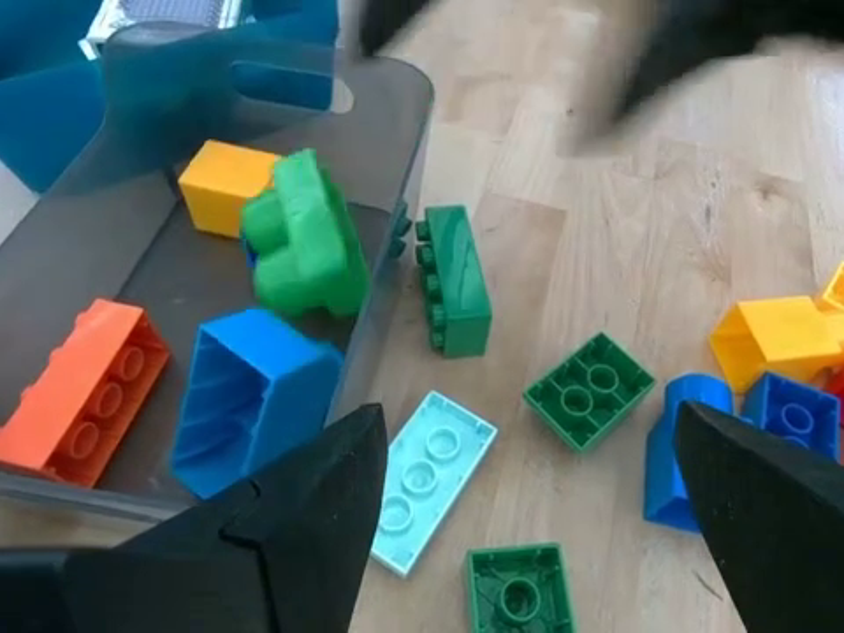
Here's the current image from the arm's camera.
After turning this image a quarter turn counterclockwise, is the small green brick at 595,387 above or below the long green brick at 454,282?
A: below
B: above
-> B
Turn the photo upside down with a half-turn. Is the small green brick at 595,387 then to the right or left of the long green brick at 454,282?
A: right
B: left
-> B
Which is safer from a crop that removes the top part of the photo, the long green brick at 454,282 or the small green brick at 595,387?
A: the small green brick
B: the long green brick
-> A
